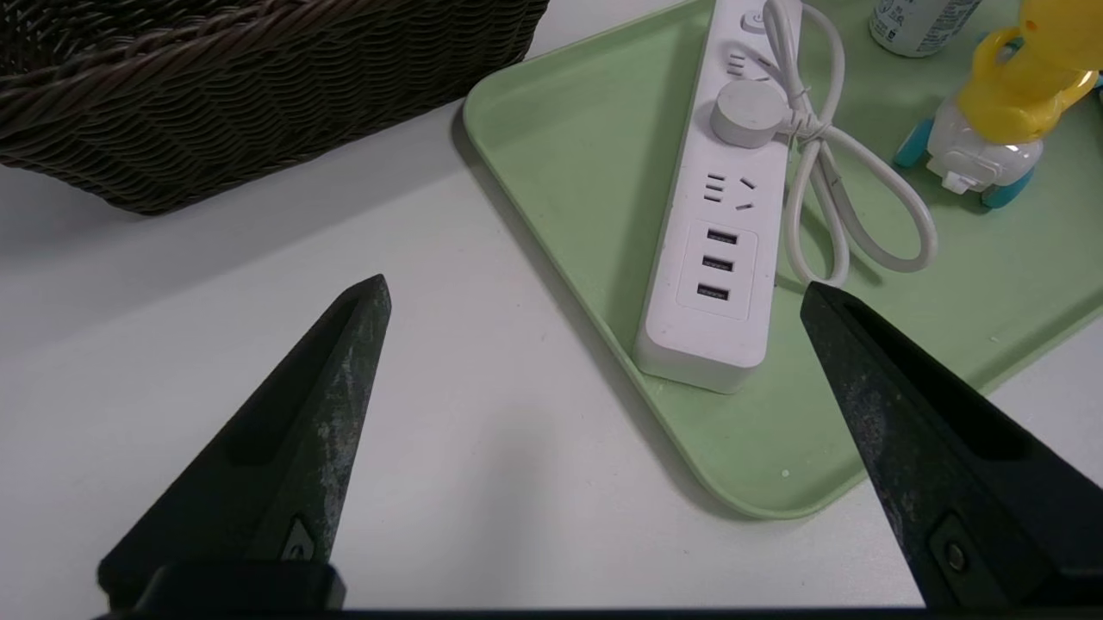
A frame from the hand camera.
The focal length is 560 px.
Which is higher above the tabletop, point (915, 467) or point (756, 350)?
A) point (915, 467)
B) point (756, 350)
A)
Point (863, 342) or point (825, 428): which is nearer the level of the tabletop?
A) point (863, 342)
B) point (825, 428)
B)
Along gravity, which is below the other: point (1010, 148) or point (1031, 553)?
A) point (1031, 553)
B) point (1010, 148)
B)
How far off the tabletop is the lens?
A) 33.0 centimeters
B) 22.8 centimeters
B)
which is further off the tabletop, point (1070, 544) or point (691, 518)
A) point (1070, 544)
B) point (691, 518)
A)
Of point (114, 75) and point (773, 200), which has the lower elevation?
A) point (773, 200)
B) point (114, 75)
A)
